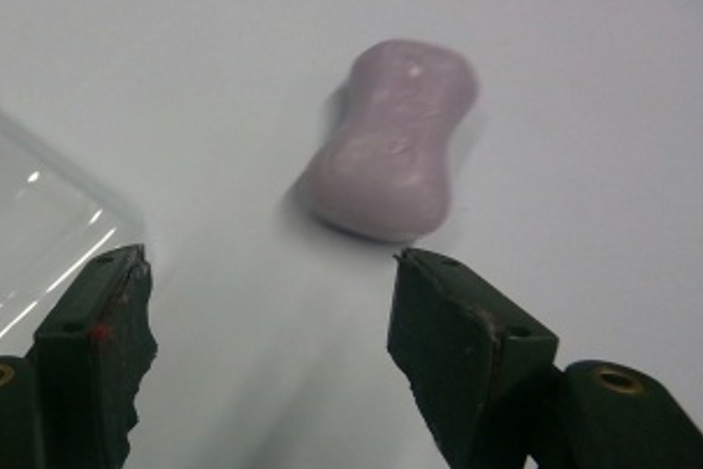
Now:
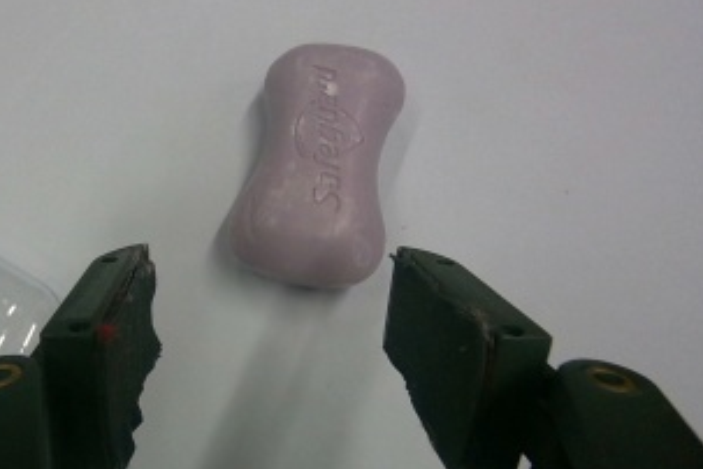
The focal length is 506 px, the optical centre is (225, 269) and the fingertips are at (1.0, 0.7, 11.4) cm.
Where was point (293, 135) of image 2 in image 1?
[376, 102]
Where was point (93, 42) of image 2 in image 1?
[199, 28]
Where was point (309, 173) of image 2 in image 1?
[388, 132]
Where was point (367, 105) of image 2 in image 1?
[446, 88]
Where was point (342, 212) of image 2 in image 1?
[415, 165]
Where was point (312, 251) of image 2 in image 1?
[382, 197]
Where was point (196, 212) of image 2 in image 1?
[272, 168]
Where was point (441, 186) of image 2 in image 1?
[504, 181]
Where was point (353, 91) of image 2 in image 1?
[435, 75]
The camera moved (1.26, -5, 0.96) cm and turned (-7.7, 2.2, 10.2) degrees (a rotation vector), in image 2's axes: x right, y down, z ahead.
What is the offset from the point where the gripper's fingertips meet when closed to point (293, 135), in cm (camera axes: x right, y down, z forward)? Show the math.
In image 1: (376, 102)
Lens distortion: small
Without the rotation = (376, 102) rotated by (7.7, -2.2, -10.2) degrees = (324, 1)
Parallax in y = 1 - 135 = -134 px
Pixels from centre = 1 - 269 = -268 px
Depth = (focal length * move down - pixels from centre * move ahead) / parallax = (506 * (-5) - (-268) * 0.96) / (-134) = (-2530 - (-257.28)) / (-134) = -2272.72 / (-134) = 17.0 cm
Right of the camera = (x - centre x) * depth / focal length = (293 - 225) * 17.0 / 506 = 2.3 cm
Down from the camera = (y - centre y) * depth / focal length = (135 - 269) * 17.0 / 506 = -4.5 cm
From the fingertips = (right, down, depth) - fingertips = (2.3, -4.5, 17.0) - (1.0, 0.7, 11.4) = (1.3, -5.2, 5.6) cm
Between the fingers? no
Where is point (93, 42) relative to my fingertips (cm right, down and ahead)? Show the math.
In image 1: (199, 28)
Lens distortion: small
Without the rotation = (199, 28) rotated by (7.7, -2.2, -10.2) degrees = (125, -51)
Parallax in y = -51 - 42 = -93 px
Pixels from centre = -51 - 269 = -320 px
Depth = (focal length * move down - pixels from centre * move ahead) / parallax = (506 * (-5) - (-320) * 0.96) / (-93) = (-2530 - (-307.2)) / (-93) = -2222.8 / (-93) = 23.9 cm
Right of the camera = (x - centre x) * depth / focal length = (93 - 225) * 23.9 / 506 = -6.2 cm
Down from the camera = (y - centre y) * depth / focal length = (42 - 269) * 23.9 / 506 = -10.7 cm
From the fingertips = (right, down, depth) - fingertips = (-6.2, -10.7, 23.9) - (1.0, 0.7, 11.4) = (-7.2, -11.4, 12.5) cm
Between the fingers? no
